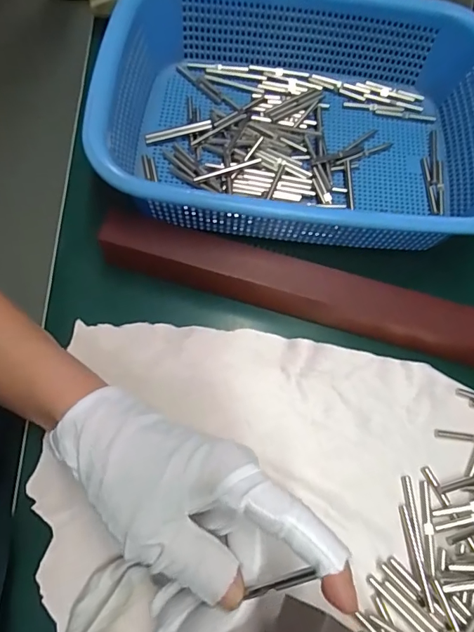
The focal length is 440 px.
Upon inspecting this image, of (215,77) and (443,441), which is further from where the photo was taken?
(215,77)

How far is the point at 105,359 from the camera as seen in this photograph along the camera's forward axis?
297 mm

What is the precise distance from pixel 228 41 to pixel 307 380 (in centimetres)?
29.1

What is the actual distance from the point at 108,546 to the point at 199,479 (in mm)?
108

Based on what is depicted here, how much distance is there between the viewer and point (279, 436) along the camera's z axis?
288 millimetres

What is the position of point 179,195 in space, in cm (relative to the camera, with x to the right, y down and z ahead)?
(-3.4, -7.1, 25.4)

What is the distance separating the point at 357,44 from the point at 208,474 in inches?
13.99

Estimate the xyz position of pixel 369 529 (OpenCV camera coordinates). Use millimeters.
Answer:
(80, 129, 271)

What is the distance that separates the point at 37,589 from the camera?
25.3cm

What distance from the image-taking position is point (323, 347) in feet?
0.999

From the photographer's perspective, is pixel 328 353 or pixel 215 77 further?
pixel 215 77

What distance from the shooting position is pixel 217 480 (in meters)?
0.191

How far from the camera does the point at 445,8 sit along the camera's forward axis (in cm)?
31.3

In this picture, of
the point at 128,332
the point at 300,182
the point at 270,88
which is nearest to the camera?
the point at 128,332

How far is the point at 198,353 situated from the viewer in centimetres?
29.7

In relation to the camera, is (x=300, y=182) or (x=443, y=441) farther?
(x=300, y=182)

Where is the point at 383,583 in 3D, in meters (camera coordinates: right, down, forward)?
(0.085, 0.153, 0.259)

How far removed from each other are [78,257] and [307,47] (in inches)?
10.24

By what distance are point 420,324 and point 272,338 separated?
0.099 meters

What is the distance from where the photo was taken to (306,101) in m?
0.364

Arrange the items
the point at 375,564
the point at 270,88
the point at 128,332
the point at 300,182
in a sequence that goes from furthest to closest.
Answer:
the point at 270,88 > the point at 300,182 > the point at 128,332 > the point at 375,564

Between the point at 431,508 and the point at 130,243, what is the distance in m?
0.251

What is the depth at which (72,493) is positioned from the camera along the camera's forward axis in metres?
0.267
